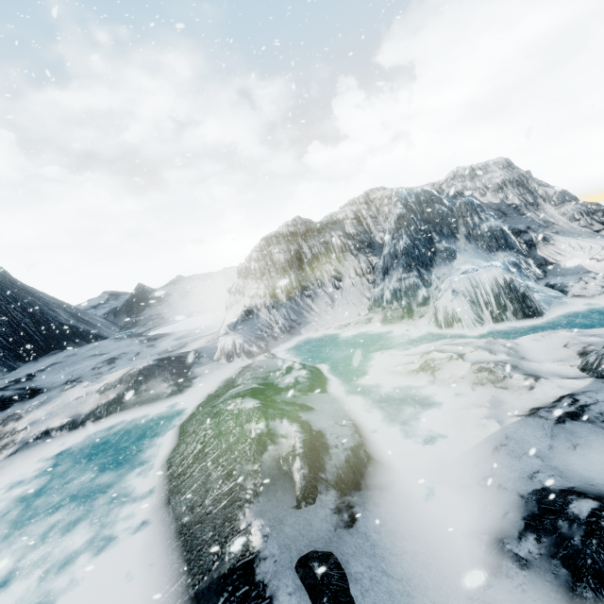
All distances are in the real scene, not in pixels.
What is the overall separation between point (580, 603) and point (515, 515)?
0.88 metres

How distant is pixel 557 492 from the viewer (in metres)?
3.57

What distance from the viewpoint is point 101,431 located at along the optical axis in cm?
903

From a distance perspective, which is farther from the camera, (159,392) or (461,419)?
(159,392)

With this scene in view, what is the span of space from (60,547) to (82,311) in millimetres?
30430

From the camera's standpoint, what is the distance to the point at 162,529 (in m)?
4.76

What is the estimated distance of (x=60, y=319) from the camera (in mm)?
25438

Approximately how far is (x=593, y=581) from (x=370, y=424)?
3.60 m

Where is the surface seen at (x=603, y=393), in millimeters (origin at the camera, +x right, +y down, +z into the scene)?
(4891, 1477, 4898)

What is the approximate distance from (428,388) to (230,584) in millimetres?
5165

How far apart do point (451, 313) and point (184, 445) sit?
27.6 ft

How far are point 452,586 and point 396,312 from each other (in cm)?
907

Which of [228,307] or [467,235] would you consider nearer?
[467,235]

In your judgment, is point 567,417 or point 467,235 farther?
point 467,235

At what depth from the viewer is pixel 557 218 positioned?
15328 millimetres

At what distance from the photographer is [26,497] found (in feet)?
22.5

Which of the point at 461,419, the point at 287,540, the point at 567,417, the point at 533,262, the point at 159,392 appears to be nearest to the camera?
the point at 287,540

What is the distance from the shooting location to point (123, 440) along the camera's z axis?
8.40 m

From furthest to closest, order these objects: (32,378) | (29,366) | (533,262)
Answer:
(29,366) → (32,378) → (533,262)

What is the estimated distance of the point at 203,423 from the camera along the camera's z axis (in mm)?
6410

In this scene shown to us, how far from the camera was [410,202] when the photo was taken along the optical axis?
15.7 meters

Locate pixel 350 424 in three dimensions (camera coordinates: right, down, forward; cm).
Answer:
(96, 242, 598)

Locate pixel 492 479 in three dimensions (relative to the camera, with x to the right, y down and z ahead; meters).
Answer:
(2.62, 2.45, 4.16)
